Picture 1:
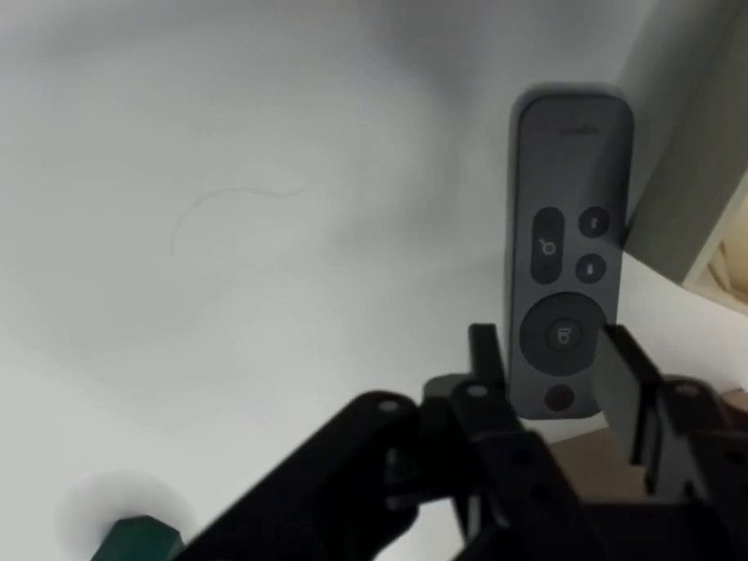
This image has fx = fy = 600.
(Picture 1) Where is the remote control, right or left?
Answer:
Right
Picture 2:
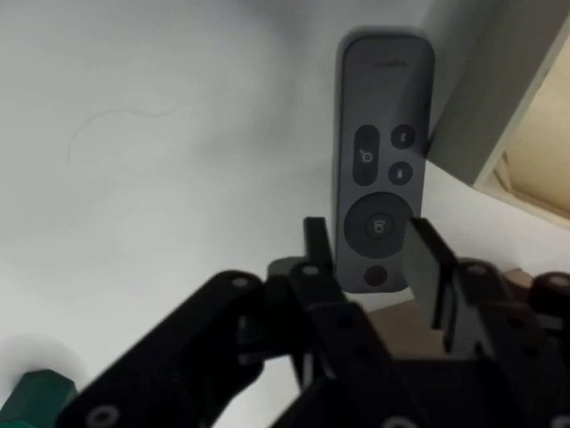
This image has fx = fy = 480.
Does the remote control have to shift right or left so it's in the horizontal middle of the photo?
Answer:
Left
